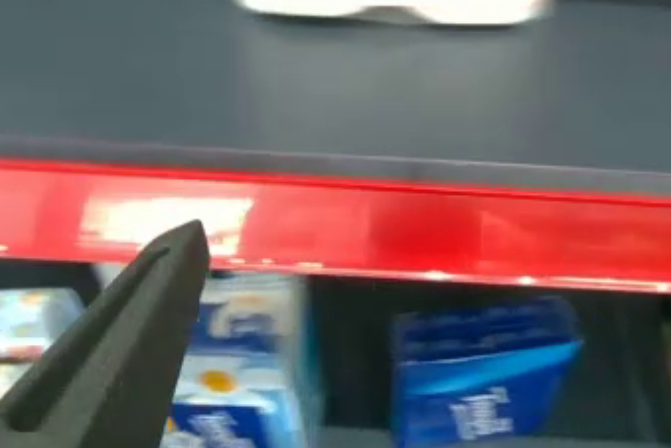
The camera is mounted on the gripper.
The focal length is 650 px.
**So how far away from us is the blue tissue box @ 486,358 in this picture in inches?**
roughly 20.6 in

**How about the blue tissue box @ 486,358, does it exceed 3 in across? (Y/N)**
Y

